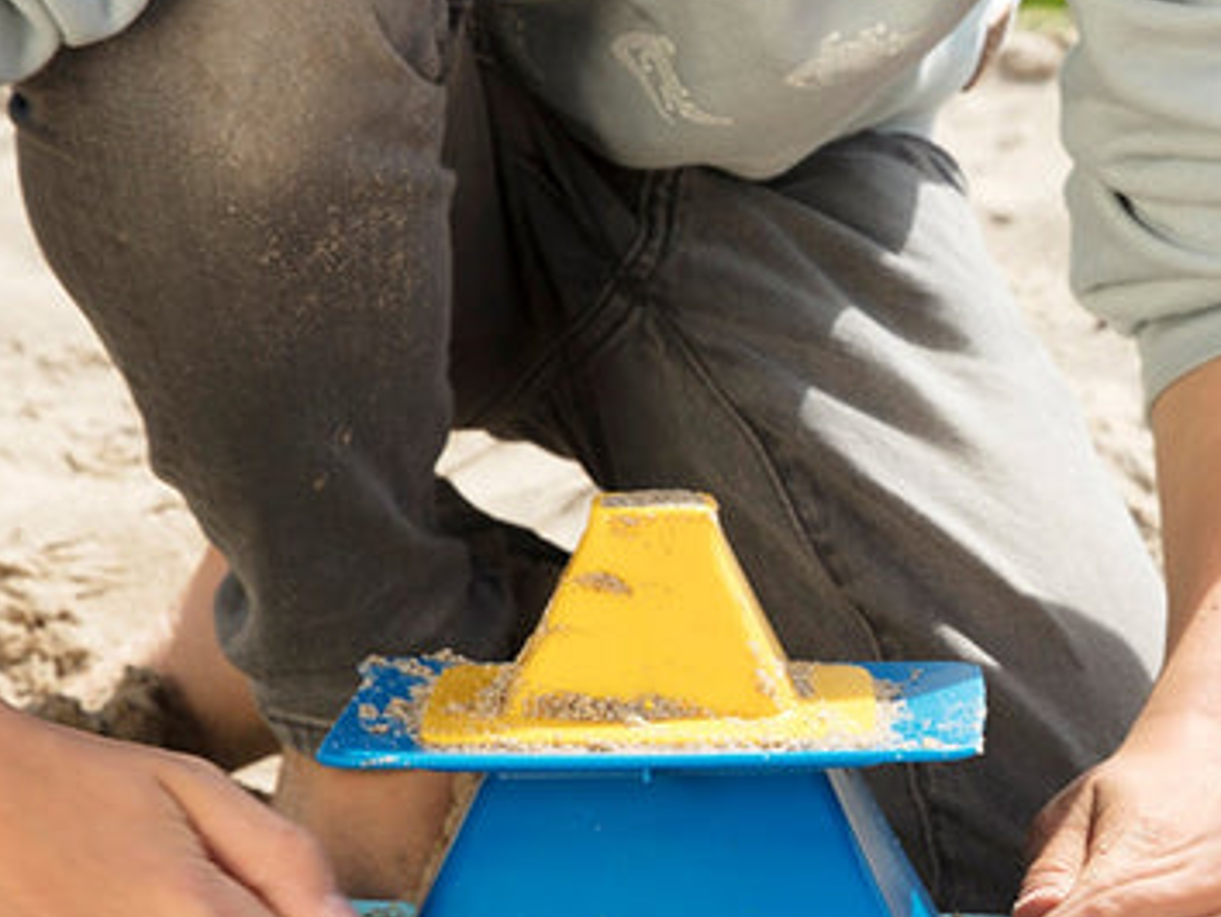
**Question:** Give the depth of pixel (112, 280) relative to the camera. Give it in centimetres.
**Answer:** I'd estimate 102.9 cm.

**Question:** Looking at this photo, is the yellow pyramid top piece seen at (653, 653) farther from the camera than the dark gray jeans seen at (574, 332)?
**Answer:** No.

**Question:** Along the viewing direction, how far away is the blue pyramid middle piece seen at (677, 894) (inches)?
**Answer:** 36.2 in.

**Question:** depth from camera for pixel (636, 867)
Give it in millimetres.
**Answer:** Its depth is about 920 mm.

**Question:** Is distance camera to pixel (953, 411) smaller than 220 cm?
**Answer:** Yes.

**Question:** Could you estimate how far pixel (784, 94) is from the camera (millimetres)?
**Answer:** 1118 mm.

